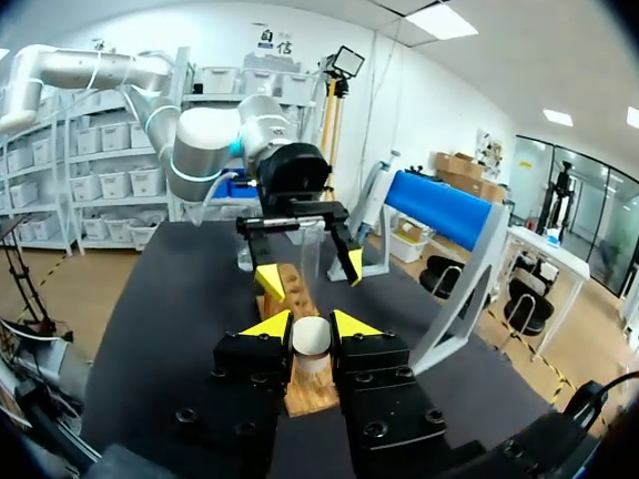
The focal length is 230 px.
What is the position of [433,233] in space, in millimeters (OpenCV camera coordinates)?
(1575, -71, 2975)

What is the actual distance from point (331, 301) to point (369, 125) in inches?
102.87

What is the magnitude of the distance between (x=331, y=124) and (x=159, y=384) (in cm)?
252.5

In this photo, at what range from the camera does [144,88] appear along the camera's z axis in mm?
380

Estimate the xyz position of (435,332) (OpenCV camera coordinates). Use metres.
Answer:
(0.157, 0.127, 0.273)

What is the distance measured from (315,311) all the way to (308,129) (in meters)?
2.081

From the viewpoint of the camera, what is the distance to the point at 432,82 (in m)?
2.551

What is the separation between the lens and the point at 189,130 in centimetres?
28.1

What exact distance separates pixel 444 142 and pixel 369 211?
11.609ft

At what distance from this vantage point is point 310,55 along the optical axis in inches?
76.21

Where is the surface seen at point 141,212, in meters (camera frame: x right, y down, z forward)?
(-1.676, -0.236, 1.730)

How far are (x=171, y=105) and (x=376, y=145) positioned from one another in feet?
8.718

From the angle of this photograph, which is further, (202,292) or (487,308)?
(487,308)

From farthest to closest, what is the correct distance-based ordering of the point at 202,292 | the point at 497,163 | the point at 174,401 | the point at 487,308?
the point at 497,163, the point at 487,308, the point at 202,292, the point at 174,401

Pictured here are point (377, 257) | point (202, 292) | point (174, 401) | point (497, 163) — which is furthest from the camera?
point (497, 163)

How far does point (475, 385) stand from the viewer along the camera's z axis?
0.265 metres

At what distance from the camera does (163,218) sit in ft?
5.768

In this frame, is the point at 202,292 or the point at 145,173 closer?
the point at 202,292

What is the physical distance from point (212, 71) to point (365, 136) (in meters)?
1.872

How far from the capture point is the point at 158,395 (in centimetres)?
20.4

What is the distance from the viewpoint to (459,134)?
3.115 meters

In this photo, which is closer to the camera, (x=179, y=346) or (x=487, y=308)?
(x=179, y=346)

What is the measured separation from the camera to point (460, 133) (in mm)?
3119
